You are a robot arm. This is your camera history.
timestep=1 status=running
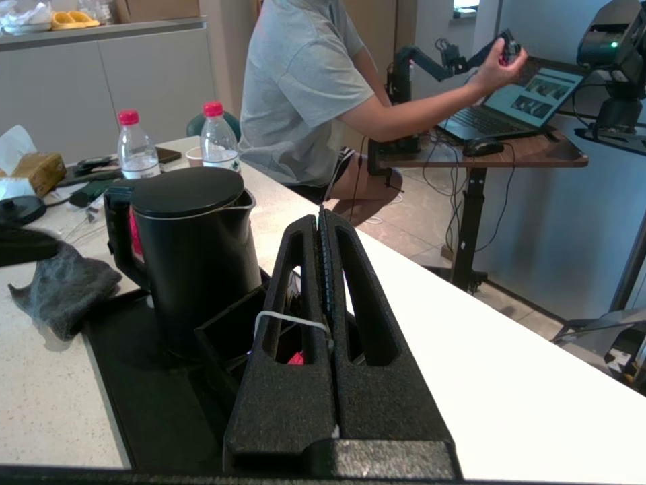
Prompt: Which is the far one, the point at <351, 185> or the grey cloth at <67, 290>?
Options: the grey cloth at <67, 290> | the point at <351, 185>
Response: the point at <351, 185>

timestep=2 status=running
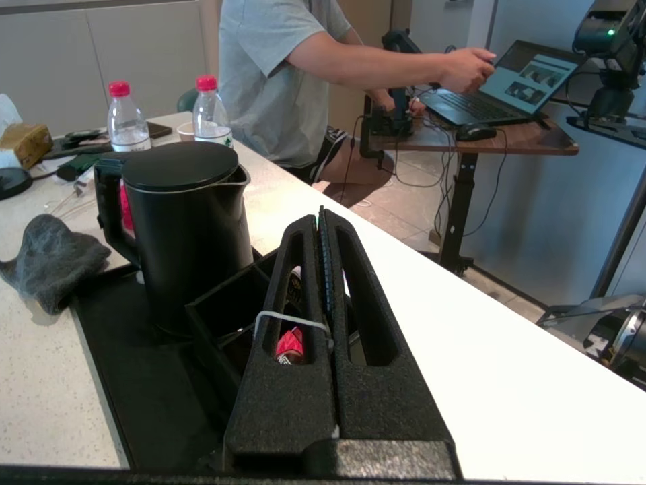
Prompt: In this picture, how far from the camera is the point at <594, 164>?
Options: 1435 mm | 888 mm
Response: 1435 mm

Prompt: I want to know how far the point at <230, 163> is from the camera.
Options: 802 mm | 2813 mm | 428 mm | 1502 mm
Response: 428 mm

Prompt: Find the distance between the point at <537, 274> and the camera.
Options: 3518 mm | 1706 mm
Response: 1706 mm

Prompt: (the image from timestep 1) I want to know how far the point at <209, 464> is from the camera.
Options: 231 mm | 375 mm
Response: 375 mm

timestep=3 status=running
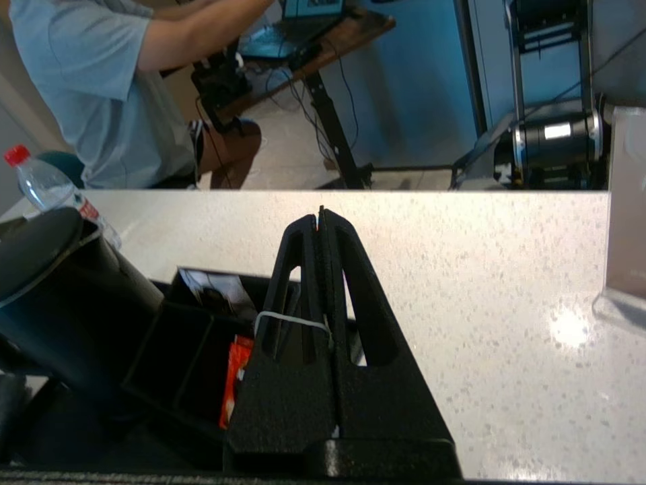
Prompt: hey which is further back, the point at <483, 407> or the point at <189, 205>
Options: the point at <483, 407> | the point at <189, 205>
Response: the point at <189, 205>

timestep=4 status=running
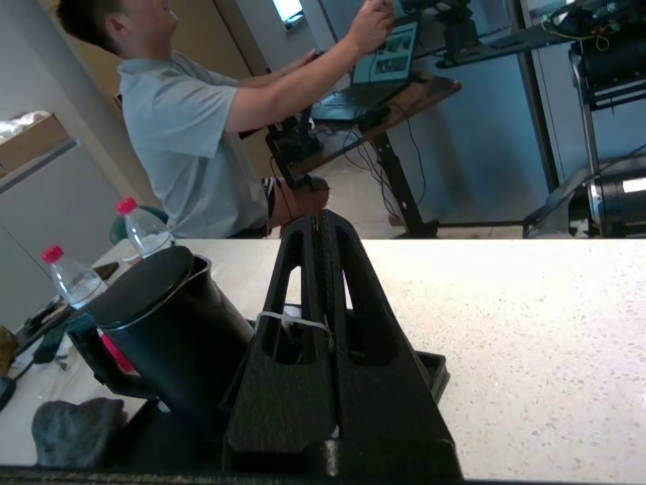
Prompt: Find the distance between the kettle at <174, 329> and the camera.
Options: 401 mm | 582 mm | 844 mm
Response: 401 mm

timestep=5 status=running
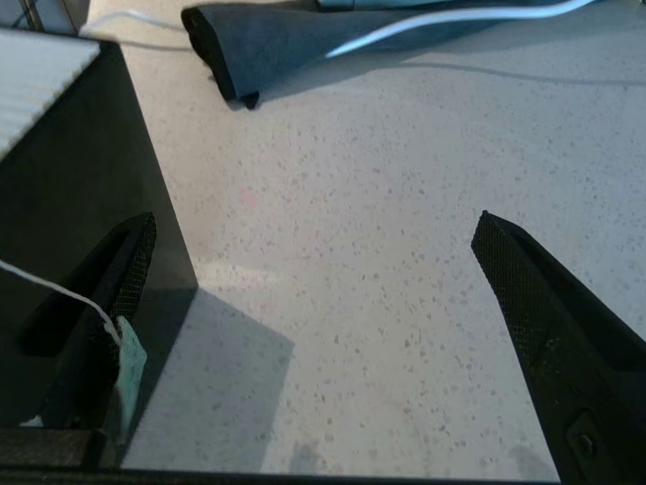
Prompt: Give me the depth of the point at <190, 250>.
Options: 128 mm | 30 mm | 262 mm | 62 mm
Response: 262 mm

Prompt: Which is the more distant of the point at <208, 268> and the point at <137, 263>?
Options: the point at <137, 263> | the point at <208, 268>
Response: the point at <208, 268>

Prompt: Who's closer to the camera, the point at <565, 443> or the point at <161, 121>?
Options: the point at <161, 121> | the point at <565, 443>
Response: the point at <565, 443>

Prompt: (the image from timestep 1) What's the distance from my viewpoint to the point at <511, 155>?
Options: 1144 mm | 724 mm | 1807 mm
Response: 1144 mm

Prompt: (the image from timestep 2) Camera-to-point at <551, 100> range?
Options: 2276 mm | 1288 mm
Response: 1288 mm

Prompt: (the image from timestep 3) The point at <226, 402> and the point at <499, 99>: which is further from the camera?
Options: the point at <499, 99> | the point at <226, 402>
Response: the point at <499, 99>

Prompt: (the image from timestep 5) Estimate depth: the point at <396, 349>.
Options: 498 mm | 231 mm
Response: 231 mm

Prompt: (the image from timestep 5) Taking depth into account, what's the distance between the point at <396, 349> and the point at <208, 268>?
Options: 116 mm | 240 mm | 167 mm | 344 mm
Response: 116 mm

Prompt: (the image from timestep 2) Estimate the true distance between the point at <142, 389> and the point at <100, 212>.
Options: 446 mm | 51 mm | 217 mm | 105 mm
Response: 217 mm

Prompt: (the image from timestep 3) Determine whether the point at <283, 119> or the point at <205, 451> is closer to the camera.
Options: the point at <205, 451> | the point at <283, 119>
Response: the point at <205, 451>

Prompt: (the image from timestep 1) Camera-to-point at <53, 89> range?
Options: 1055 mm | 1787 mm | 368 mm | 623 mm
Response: 1787 mm

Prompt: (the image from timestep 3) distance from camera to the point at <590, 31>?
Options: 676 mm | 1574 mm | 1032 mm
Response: 1032 mm

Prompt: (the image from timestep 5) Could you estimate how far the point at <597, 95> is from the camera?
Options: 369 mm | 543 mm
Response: 369 mm

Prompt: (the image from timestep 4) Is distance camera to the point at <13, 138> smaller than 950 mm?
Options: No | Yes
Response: No

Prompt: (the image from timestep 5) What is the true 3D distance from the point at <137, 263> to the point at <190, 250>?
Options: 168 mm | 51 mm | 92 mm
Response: 168 mm

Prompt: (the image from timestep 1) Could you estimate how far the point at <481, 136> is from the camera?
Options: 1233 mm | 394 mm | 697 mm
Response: 1233 mm

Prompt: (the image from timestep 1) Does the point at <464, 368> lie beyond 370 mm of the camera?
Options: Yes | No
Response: Yes

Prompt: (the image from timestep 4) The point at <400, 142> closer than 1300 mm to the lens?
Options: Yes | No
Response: No

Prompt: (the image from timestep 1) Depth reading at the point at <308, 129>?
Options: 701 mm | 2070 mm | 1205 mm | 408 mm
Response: 1205 mm

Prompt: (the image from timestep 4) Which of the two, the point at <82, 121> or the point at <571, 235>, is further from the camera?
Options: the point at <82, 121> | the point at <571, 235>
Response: the point at <82, 121>

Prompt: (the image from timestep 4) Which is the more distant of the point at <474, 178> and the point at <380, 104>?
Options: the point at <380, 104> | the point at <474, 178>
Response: the point at <474, 178>

